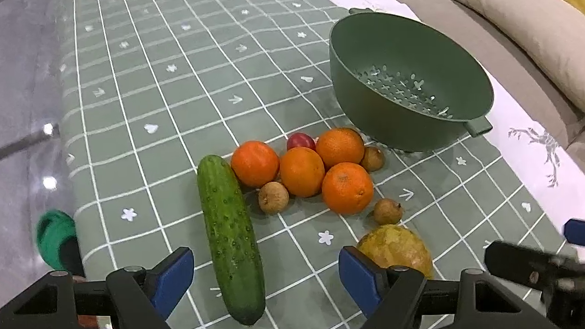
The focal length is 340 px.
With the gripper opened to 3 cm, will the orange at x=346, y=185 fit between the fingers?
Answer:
No.
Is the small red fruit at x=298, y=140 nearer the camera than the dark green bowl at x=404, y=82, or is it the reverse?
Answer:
The small red fruit.
